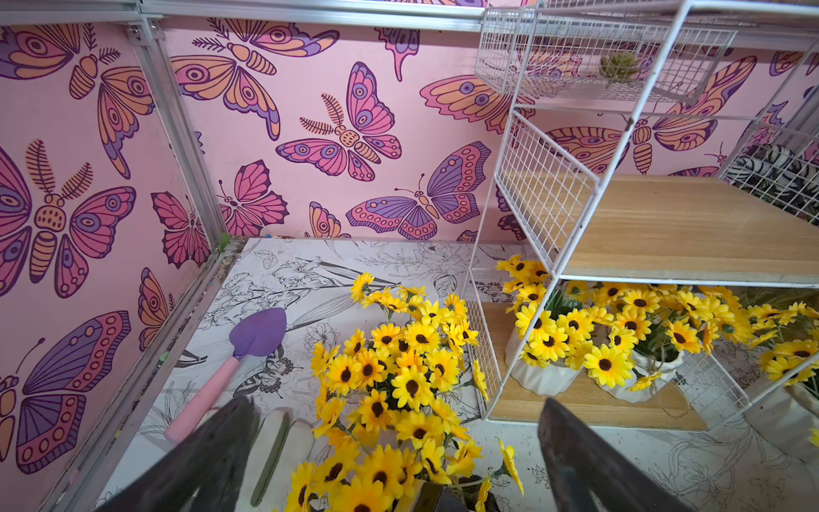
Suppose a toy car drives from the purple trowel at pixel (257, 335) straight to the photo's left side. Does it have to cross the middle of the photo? No.
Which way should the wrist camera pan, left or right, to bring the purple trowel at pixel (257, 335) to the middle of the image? Left.
